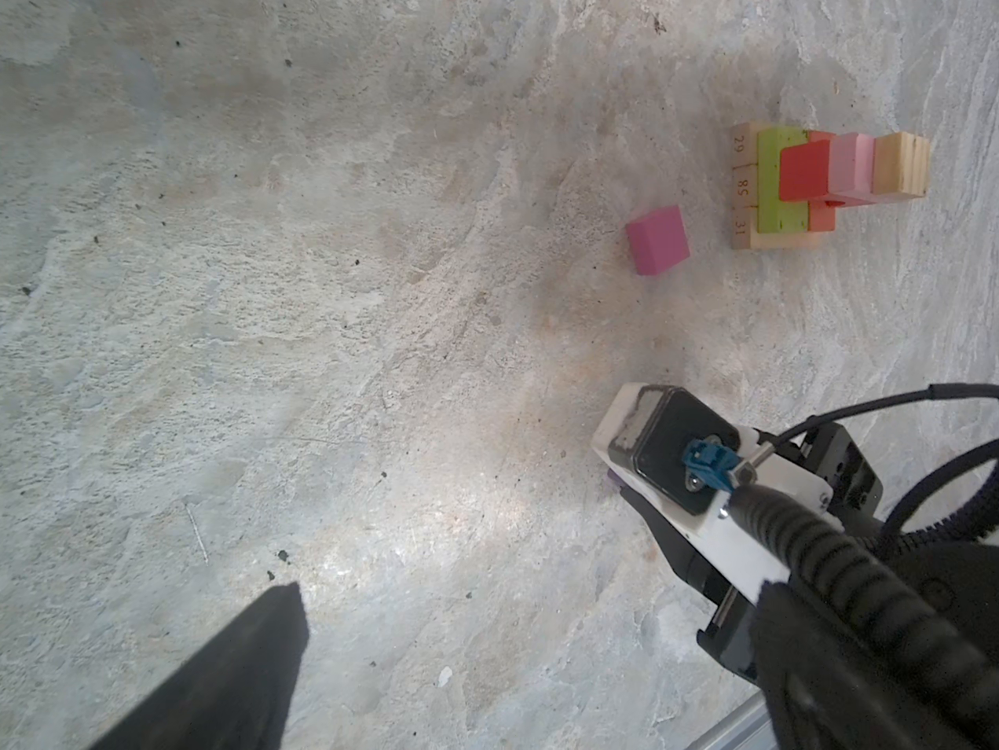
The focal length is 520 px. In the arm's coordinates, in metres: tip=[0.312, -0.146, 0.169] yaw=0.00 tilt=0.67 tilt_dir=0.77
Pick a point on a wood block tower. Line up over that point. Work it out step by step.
Wood block tower: pixel (821, 186)
Spot straight below the gripper: (343, 428)
Offset right in the picture ≈ 0.252 m
Offset up in the picture ≈ 0.112 m
Picture right, in the arm's axes = (cos(yaw), sin(yaw)) = (cos(0.00), sin(0.00)) = (1.000, 0.000)
Picture up, in the arm's axes = (-sin(yaw), cos(yaw)) = (0.000, 1.000)
Move = offset right × picture right + offset up × picture up = 0.252 × (1.000, 0.000) + 0.112 × (0.000, 1.000) = (0.252, 0.112) m
Target = tip + move = (0.312, -0.146) + (0.252, 0.112) = (0.564, -0.034) m
Distance to move = √(0.252² + 0.112²) = 0.276 m
Lined up before moving (within 0.02 m)? 0.276 ≥ 0.02, so no
